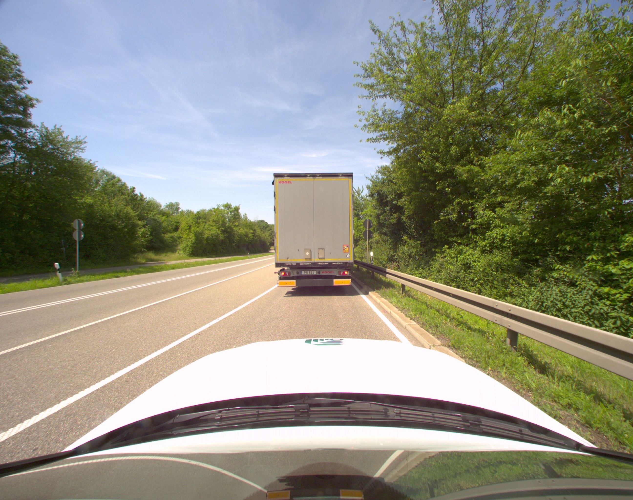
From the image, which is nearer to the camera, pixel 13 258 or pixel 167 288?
pixel 167 288

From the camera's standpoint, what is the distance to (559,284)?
4531 millimetres

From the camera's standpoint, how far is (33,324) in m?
5.01

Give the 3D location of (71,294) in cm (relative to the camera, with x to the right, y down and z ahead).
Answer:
(-902, 165, 856)

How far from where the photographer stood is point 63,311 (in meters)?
6.06

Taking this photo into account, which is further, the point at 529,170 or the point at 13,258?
the point at 13,258

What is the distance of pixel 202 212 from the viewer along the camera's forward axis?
7431cm

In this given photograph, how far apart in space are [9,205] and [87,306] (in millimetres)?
17339

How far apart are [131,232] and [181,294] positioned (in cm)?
2445

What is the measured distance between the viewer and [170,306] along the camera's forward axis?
657 cm

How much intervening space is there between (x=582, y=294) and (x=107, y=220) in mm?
32951

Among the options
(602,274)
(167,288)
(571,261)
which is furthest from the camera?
(167,288)

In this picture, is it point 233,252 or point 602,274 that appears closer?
point 602,274

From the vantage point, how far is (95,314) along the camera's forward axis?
5.83 meters

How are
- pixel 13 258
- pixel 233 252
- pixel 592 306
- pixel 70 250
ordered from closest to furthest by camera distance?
1. pixel 592 306
2. pixel 13 258
3. pixel 70 250
4. pixel 233 252

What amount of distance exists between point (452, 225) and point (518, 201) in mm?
5269

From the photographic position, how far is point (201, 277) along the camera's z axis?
13.7 m

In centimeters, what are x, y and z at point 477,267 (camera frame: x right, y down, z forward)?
(466, 54, 703)

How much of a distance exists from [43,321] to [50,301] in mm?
3044

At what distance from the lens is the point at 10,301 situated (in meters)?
7.47

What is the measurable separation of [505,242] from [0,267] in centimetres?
2716

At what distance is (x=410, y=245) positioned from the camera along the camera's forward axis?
13.8 m

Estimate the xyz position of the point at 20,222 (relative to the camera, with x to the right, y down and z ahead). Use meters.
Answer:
(-23.11, -2.01, 18.22)
